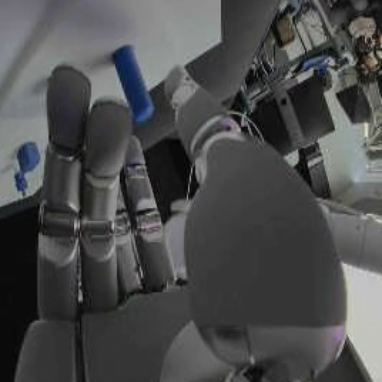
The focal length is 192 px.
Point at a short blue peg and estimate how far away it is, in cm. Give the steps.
Position in the image: (133, 83)
Edge pixels: (120, 47), (146, 119)
Apparent span = sqrt((146 - 120)**2 + (119 - 47)**2) = 77 px
Real span ~ 4.7 cm
Depth = focal length * real span / apparent span = 192 * 4.7 / 77 = 11.7 cm
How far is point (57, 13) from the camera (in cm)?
7.0
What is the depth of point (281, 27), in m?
0.909
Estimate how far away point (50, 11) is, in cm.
6.6
